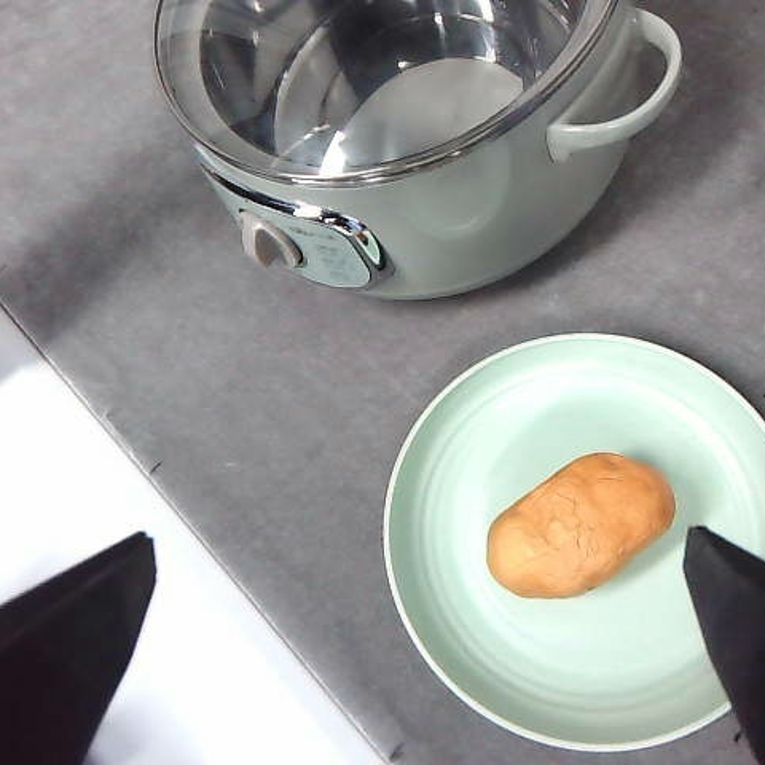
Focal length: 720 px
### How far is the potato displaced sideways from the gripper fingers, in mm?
right: 73 millimetres

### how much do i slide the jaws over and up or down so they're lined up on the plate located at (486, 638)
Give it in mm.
right: 34 millimetres, down: 182 millimetres

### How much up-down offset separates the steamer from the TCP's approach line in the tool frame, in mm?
up: 25 millimetres

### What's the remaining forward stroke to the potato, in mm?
175 millimetres

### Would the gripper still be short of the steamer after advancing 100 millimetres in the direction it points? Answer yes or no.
yes

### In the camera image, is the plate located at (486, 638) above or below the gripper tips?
below

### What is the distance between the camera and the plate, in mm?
365 millimetres

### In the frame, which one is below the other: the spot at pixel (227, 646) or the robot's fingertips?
the spot at pixel (227, 646)

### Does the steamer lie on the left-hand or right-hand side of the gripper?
right

